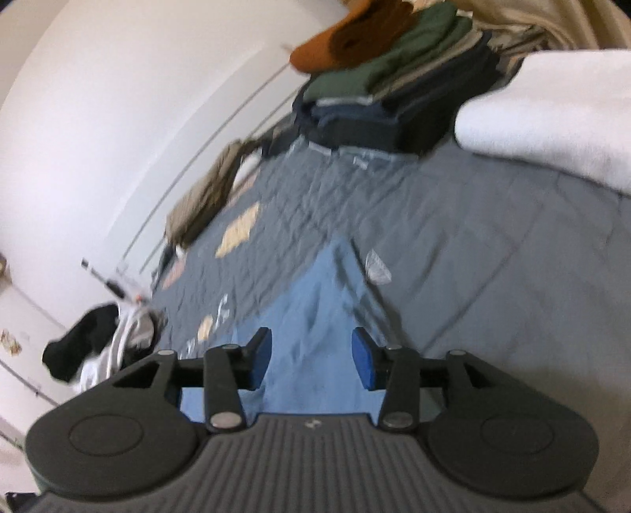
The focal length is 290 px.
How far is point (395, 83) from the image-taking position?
312 mm

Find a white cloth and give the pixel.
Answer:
[552, 126]

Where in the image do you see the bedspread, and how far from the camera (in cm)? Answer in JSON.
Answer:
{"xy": [493, 257], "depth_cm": 20.1}

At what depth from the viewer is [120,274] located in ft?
6.08

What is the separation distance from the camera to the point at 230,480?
0.130 ft

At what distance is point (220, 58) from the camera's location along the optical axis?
1401 mm

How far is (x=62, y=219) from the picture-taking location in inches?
62.06

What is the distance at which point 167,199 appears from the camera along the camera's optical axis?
1658mm

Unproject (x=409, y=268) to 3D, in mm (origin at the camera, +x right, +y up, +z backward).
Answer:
(91, -3, -267)

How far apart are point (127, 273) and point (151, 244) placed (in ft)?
1.14

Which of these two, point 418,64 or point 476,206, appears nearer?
point 476,206

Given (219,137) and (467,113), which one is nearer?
(467,113)

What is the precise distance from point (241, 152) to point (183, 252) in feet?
2.04

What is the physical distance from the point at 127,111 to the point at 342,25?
176.4cm

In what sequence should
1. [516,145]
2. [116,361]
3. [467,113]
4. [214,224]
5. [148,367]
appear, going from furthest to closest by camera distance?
[214,224]
[116,361]
[467,113]
[516,145]
[148,367]

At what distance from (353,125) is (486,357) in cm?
39.5

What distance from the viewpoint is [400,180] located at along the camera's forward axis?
37.6 cm

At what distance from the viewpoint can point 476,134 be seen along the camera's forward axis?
24.0 centimetres

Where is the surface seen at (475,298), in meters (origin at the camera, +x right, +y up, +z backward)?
(0.121, -0.025, -0.194)
